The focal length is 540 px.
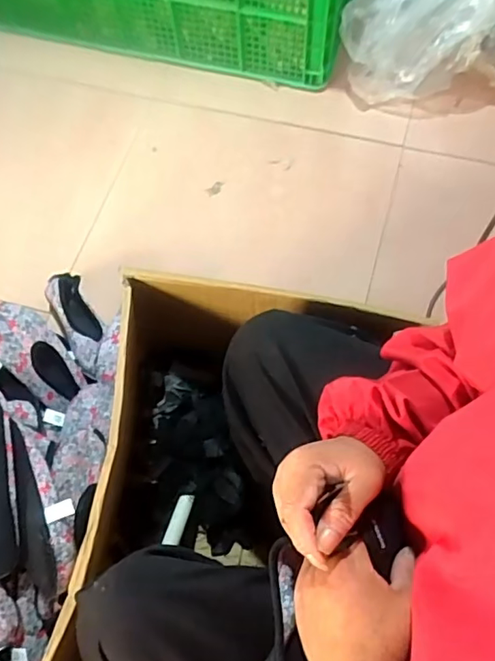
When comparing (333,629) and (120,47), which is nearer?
(333,629)

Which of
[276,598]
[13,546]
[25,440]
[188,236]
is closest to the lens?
[276,598]

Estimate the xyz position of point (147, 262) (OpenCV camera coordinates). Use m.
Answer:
(-0.215, -0.136, 1.221)

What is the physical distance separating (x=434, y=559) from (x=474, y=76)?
123.5cm

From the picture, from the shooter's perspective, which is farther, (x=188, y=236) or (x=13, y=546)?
(x=188, y=236)

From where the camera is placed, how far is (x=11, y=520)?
680mm

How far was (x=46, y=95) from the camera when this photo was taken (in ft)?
4.366

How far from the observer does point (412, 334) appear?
20.21 inches

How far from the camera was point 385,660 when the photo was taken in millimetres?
320

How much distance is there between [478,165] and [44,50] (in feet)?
3.331

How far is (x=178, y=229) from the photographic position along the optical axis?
1.228m

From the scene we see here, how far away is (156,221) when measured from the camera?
1229 mm

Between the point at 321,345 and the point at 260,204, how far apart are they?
0.671 m

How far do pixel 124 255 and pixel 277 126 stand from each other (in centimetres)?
46.7

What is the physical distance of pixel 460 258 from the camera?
47.0 centimetres

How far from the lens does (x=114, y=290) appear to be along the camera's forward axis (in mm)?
1174

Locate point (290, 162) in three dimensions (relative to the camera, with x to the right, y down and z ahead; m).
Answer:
(0.099, -0.358, 1.269)

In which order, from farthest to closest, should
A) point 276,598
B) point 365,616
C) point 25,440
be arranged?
point 25,440 → point 276,598 → point 365,616

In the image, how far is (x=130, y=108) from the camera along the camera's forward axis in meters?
1.342

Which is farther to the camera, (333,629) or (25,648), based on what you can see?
(25,648)

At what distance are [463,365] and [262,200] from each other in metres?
0.912

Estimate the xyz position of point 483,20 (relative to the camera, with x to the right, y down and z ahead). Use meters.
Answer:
(0.478, -0.609, 1.180)

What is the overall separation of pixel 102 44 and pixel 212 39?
0.301 metres
